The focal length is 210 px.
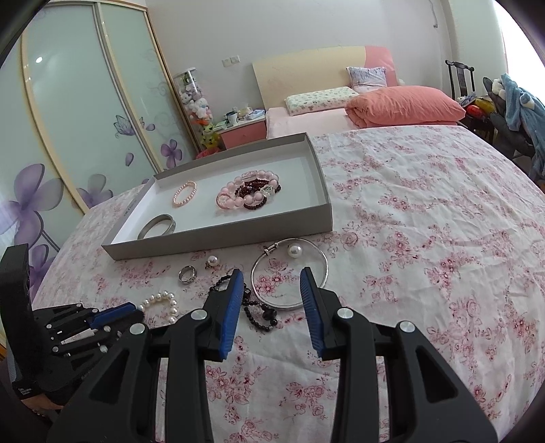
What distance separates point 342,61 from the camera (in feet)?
5.11

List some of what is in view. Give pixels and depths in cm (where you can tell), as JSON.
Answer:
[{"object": "small pearl earring", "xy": [213, 261], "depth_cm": 20.5}, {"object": "black bead bracelet", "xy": [255, 307]}, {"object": "wide silver bangle", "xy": [157, 226]}, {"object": "grey tray", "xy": [218, 239], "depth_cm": 21.1}, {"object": "silver ring", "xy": [187, 273]}, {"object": "small pink pearl bracelet", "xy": [185, 193]}]

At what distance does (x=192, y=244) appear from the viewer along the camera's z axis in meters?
0.22

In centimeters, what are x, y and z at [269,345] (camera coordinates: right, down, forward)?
(-0.2, 9.1, 13.5)

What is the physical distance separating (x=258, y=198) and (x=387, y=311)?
0.630 feet

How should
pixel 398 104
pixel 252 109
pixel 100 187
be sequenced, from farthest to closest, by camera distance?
pixel 252 109
pixel 100 187
pixel 398 104

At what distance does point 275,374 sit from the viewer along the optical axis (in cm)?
11.7

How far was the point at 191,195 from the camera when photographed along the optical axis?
32.9 cm

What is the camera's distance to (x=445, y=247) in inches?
5.71

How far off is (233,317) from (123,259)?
270mm

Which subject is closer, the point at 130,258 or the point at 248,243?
the point at 248,243

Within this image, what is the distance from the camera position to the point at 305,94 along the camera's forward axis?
1708mm

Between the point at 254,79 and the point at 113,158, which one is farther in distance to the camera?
the point at 254,79

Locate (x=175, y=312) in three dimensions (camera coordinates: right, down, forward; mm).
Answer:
(-93, 88, 173)

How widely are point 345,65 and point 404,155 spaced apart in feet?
6.65

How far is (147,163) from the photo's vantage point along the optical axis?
1.39m

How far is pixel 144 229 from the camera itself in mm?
287

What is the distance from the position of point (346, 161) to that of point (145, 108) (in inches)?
70.46
